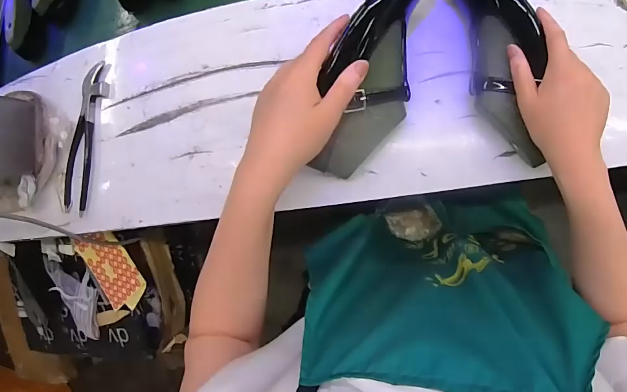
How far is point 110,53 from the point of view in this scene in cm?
46.3

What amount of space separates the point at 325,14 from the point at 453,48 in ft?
0.483

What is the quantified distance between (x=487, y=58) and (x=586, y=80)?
3.95 inches

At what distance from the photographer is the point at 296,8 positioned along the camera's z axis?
41.6cm

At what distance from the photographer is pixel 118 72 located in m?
0.461

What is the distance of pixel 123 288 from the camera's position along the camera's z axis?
1.959ft

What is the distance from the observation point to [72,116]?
1.505 feet

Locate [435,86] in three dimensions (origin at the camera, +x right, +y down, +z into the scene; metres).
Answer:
(0.125, -0.116, 0.393)

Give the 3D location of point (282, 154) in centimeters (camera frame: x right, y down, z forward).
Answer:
(-2.6, -3.4, 32.4)

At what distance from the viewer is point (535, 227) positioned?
1.840ft

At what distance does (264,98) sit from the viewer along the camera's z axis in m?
0.339

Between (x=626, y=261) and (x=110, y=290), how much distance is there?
73.1 centimetres

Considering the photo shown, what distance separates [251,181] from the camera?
0.331 meters

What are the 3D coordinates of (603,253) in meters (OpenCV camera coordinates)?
(0.264, 0.057, 0.292)

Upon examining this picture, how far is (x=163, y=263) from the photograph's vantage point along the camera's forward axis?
0.717m
